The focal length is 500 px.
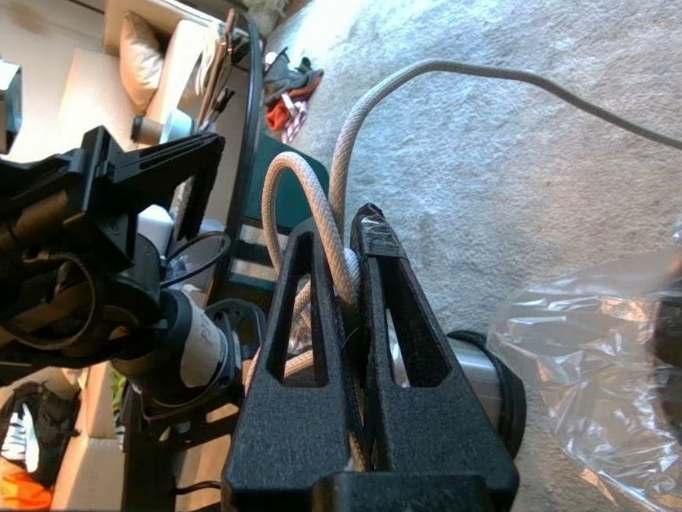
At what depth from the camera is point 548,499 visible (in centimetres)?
66.3

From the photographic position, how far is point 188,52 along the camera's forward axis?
1703 mm

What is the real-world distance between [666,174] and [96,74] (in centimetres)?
228.9

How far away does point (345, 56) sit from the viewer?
1.511 meters

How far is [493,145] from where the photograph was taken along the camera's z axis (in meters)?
0.898

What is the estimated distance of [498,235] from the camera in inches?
33.11

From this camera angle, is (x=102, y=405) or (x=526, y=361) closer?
(x=526, y=361)

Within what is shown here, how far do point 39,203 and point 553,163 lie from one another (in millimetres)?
709

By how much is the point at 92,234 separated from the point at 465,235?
71.7cm

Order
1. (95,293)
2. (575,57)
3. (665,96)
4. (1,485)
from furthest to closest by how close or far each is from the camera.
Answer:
(1,485)
(575,57)
(665,96)
(95,293)

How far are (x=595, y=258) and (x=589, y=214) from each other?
6.6 centimetres

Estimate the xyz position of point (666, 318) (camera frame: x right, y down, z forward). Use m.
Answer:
(0.192, 0.037, 0.309)

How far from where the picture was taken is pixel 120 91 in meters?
2.238

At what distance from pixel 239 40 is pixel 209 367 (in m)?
0.652

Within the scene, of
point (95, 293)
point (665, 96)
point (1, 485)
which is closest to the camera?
point (95, 293)

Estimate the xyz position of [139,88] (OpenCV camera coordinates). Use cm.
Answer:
(-81.9, -67.9, 194.7)

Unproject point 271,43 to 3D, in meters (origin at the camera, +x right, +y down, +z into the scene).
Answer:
(-0.323, -0.968, 2.245)

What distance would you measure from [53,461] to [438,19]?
2158mm

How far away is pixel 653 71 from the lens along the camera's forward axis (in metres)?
0.675

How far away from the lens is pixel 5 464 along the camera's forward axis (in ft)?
6.760

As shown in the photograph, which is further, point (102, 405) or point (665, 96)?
point (102, 405)

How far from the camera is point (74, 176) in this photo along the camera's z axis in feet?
0.984

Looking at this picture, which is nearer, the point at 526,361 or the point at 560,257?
the point at 526,361
